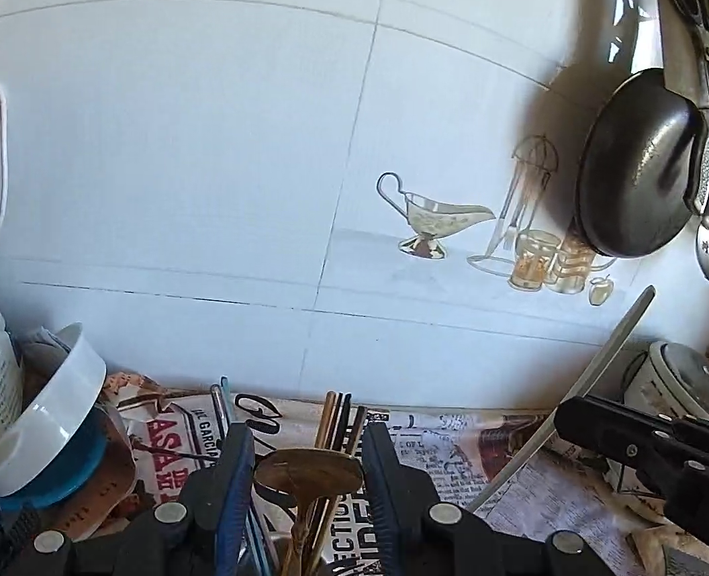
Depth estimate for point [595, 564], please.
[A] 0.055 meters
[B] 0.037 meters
[A] 0.055 meters
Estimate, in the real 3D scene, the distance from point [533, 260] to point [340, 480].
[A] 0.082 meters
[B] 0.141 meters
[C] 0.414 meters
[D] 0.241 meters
[C] 0.414 meters
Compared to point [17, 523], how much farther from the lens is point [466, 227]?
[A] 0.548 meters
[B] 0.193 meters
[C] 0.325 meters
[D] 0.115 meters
[B] 0.193 meters
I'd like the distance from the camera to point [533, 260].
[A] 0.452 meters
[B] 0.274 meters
[A] 0.452 meters
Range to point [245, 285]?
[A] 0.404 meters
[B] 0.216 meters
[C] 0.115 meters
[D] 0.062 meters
[A] 0.404 meters
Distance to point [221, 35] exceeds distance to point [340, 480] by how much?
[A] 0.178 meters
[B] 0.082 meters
[A] 0.178 meters
